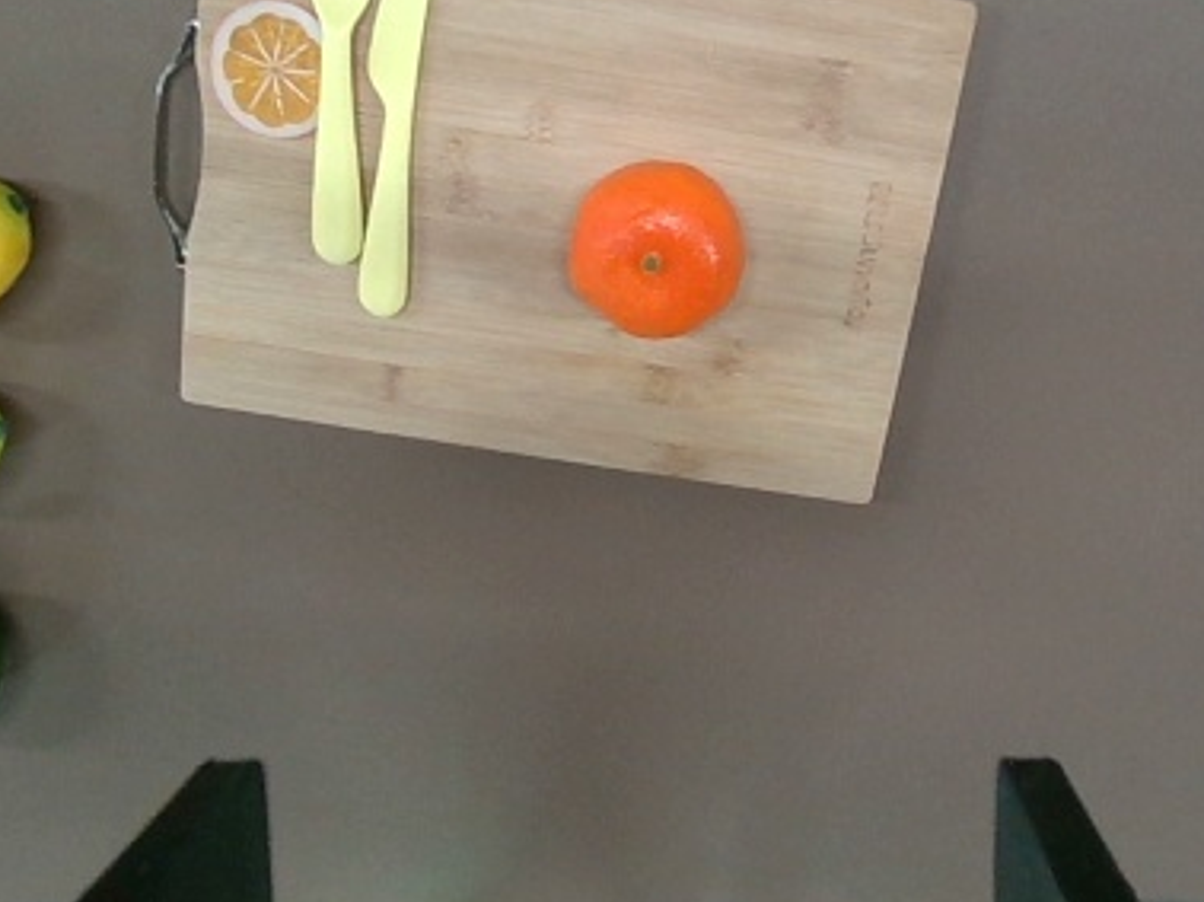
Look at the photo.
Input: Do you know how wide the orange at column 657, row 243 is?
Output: about 7.1 cm
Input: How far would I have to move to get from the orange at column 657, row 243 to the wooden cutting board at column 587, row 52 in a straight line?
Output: about 9.7 cm
